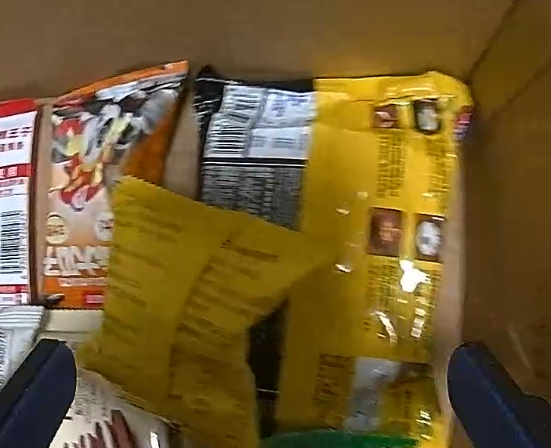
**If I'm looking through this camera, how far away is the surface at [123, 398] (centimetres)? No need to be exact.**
about 18 centimetres

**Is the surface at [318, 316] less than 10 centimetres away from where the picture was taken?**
no

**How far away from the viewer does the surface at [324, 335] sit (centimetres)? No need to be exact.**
about 17 centimetres

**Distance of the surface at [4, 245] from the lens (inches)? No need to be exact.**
about 8 inches

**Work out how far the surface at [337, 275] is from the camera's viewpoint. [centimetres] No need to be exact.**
about 17 centimetres

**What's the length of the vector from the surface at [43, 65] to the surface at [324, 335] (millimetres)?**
about 167 millimetres

